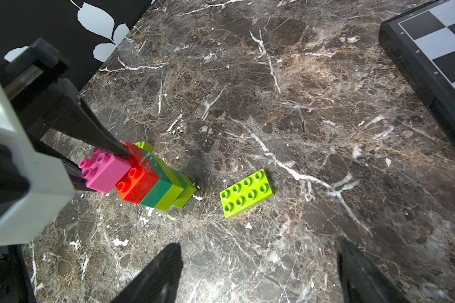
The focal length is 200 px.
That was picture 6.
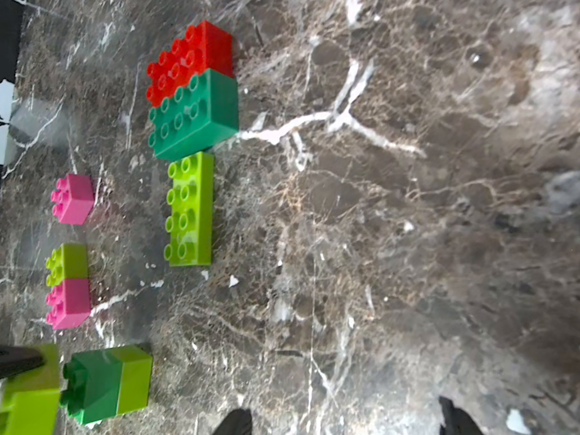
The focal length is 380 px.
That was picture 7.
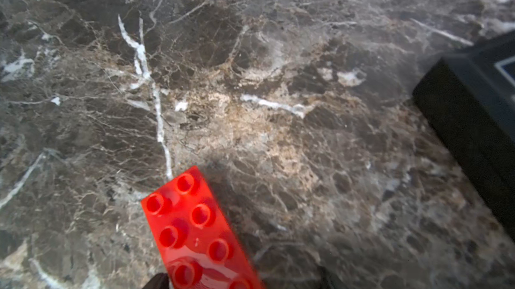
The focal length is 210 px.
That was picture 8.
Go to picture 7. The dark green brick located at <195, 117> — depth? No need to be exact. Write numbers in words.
twenty-one centimetres
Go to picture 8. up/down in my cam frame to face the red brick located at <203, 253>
up
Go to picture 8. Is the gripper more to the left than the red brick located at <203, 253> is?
no
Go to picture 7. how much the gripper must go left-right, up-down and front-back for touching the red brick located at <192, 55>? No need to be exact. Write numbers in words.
nine centimetres to the left, six centimetres up, seventeen centimetres forward
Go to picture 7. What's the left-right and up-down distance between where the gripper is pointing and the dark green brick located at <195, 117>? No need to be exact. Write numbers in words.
eight centimetres to the left, four centimetres up
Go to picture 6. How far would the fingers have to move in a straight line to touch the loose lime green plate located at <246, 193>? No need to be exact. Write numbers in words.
fifteen centimetres
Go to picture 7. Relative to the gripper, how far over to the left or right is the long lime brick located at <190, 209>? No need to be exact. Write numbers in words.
nine centimetres to the left
